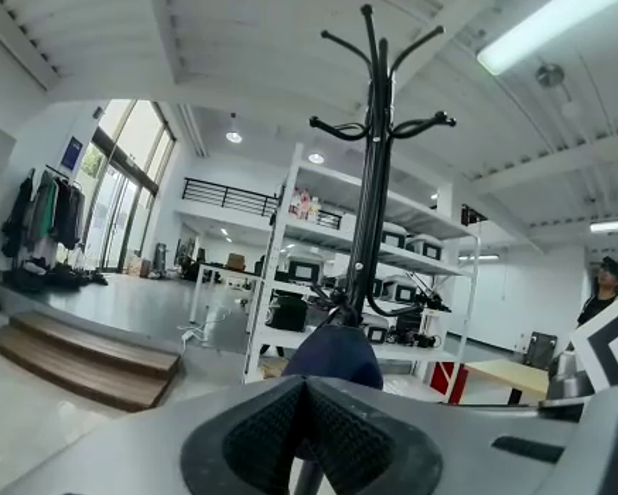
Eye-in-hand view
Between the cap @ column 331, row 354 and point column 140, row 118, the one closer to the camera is the cap @ column 331, row 354.
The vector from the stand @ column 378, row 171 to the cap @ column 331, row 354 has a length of 0.31 meters.
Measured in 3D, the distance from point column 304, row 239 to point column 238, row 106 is 1.47 meters.
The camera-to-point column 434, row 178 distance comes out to 2.45 meters.
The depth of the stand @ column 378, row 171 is 0.37 meters.
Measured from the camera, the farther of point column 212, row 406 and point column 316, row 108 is point column 316, row 108.
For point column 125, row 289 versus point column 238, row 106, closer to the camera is point column 238, row 106.
